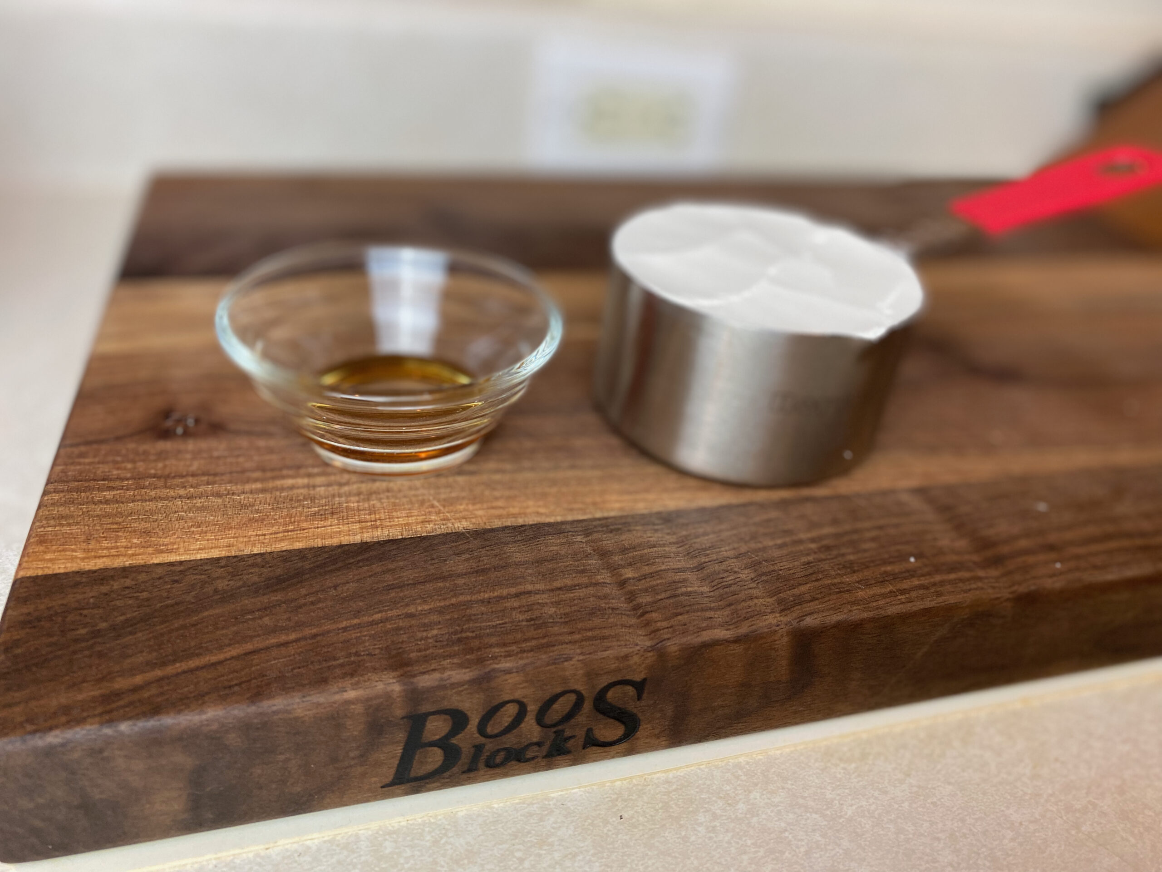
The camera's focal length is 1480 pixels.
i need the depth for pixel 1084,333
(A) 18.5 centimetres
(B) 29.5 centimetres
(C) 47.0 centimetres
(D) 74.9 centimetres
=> C
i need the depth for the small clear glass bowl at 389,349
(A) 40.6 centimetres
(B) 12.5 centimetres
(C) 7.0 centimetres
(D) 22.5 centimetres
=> A
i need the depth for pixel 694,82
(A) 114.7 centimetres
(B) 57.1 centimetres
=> B
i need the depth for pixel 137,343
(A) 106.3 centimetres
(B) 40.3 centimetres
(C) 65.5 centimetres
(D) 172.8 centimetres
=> B
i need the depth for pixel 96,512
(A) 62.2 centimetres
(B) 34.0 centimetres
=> B
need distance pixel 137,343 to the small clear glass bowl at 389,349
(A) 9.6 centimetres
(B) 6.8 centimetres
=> B
